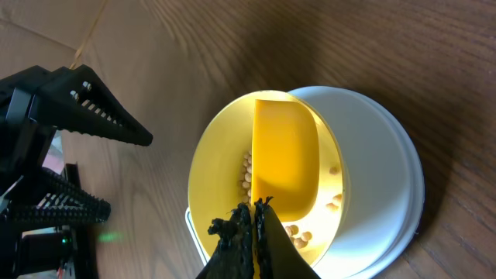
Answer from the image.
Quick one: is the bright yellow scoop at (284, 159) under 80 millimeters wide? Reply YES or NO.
YES.
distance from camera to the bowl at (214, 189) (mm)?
Approx. 198 millimeters.
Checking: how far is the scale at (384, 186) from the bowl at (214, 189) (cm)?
Approx. 12 centimeters.
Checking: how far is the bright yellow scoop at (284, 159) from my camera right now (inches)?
Approx. 5 inches.
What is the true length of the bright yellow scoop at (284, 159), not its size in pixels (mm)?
Approx. 57 millimeters.
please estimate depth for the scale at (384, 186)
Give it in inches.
Approx. 6 inches.
